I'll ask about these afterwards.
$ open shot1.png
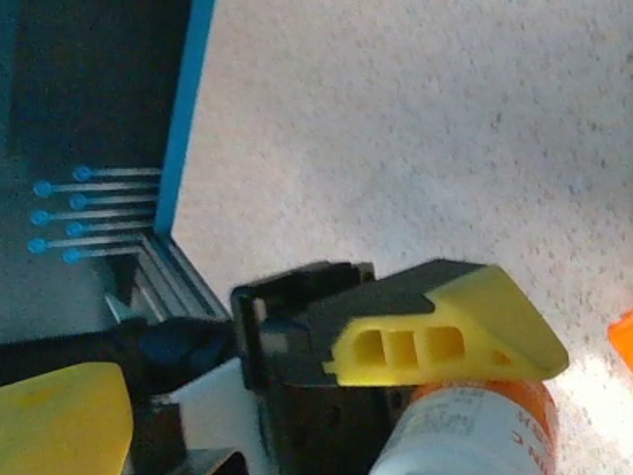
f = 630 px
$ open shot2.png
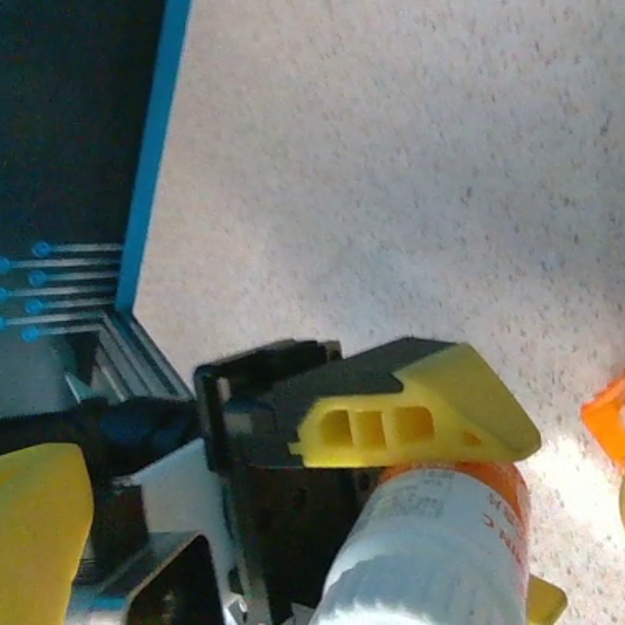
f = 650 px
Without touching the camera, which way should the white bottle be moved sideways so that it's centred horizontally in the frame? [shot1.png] Left.
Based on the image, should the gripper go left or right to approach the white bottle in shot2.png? Right.
